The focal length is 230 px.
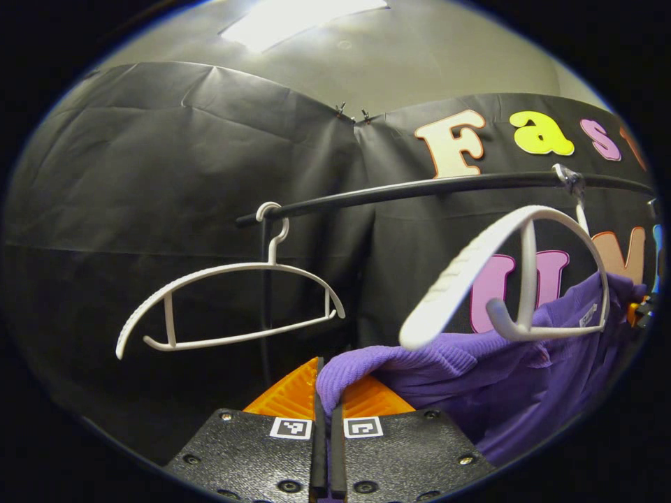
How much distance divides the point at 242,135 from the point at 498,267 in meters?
0.754

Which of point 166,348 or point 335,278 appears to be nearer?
point 166,348

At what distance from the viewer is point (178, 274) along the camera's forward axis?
30.1 centimetres

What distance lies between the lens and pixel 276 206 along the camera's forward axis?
0.271 m

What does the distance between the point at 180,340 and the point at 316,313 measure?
338 millimetres

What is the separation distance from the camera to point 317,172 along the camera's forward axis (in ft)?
2.039

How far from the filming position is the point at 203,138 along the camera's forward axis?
358 millimetres

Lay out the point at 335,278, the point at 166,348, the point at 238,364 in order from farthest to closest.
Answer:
the point at 335,278, the point at 238,364, the point at 166,348

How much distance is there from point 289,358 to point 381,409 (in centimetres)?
46.9

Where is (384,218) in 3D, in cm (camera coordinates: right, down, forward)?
(16.6, -12.8, 74.0)

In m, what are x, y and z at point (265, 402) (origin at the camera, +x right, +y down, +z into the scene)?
(-0.031, 0.078, 0.076)

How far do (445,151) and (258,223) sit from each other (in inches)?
26.24

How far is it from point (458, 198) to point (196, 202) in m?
0.669

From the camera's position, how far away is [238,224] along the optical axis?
0.298 m

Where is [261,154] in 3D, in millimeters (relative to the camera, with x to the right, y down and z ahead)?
(-177, -269, 475)

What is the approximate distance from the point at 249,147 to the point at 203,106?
0.186m

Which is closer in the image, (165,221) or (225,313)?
(165,221)

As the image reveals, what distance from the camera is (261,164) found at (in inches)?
18.56

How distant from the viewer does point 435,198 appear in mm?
632

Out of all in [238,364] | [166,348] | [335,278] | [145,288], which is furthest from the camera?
[335,278]

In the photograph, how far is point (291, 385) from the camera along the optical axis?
95 mm

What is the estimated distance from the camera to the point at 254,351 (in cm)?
40.5

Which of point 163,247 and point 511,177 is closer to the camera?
point 511,177
